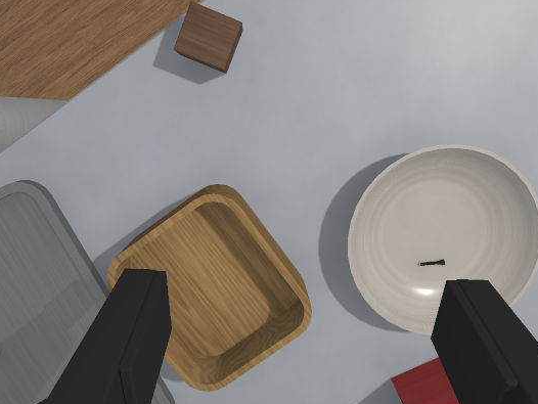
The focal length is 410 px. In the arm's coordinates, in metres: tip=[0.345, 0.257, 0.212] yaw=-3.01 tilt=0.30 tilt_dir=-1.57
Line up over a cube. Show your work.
Cube: at (427, 390)
Where the gripper would land: (266, 168)
Error right in the picture ≈ 0.137 m
Error up in the picture ≈ -0.179 m
Picture right, in the arm's axes = (cos(yaw), sin(yaw)) = (cos(-3.01), sin(-3.01)) = (-0.991, -0.131)
Picture up, in the arm's axes = (-sin(yaw), cos(yaw)) = (0.131, -0.991)
Move = error right × picture right + error up × picture up = 0.137 × (-0.991, -0.131) + (-0.179) × (0.131, -0.991) = (-0.159, 0.159) m
New position = tip + move = (0.345, 0.257) + (-0.159, 0.159) = (0.186, 0.416) m
Length of the move = √((-0.159)² + 0.159²) = 0.225 m
Lined up to begin with (within 0.02 m)? 0.225 ≥ 0.02, so no
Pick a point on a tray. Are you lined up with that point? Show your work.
Tray: at (220, 286)
Where the gripper would land: (266, 168)
Error right in the picture ≈ -0.038 m
Error up in the picture ≈ -0.103 m
Picture right, in the arm's axes = (cos(yaw), sin(yaw)) = (cos(-3.01), sin(-3.01)) = (-0.991, -0.131)
Picture up, in the arm's axes = (-sin(yaw), cos(yaw)) = (0.131, -0.991)
Move = error right × picture right + error up × picture up = -0.038 × (-0.991, -0.131) + (-0.103) × (0.131, -0.991) = (0.024, 0.107) m
New position = tip + move = (0.345, 0.257) + (0.024, 0.107) = (0.369, 0.364) m
Length of the move = √(0.024² + 0.107²) = 0.110 m
Lined up (within 0.02 m)? 0.110 ≥ 0.02, so no
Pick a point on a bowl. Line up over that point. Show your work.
Bowl: at (448, 224)
Where the gripper would land: (266, 168)
Error right in the picture ≈ 0.155 m
Error up in the picture ≈ -0.045 m
Picture right, in the arm's axes = (cos(yaw), sin(yaw)) = (cos(-3.01), sin(-3.01)) = (-0.991, -0.131)
Picture up, in the arm's axes = (-sin(yaw), cos(yaw)) = (0.131, -0.991)
Move = error right × picture right + error up × picture up = 0.155 × (-0.991, -0.131) + (-0.045) × (0.131, -0.991) = (-0.160, 0.024) m
New position = tip + move = (0.345, 0.257) + (-0.160, 0.024) = (0.185, 0.281) m
Length of the move = √((-0.160)² + 0.024²) = 0.162 m
Lined up to begin with (within 0.02 m)? 0.162 ≥ 0.02, so no
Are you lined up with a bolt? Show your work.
Bolt: at (433, 263)
Where the gripper would land: (266, 168)
Error right in the picture ≈ 0.144 m
Error up in the picture ≈ -0.078 m
Picture right, in the arm's axes = (cos(yaw), sin(yaw)) = (cos(-3.01), sin(-3.01)) = (-0.991, -0.131)
Picture up, in the arm's axes = (-sin(yaw), cos(yaw)) = (0.131, -0.991)
Move = error right × picture right + error up × picture up = 0.144 × (-0.991, -0.131) + (-0.078) × (0.131, -0.991) = (-0.153, 0.058) m
New position = tip + move = (0.345, 0.257) + (-0.153, 0.058) = (0.192, 0.315) m
Length of the move = √((-0.153)² + 0.058²) = 0.164 m
Lined up (within 0.02 m)? 0.164 ≥ 0.02, so no
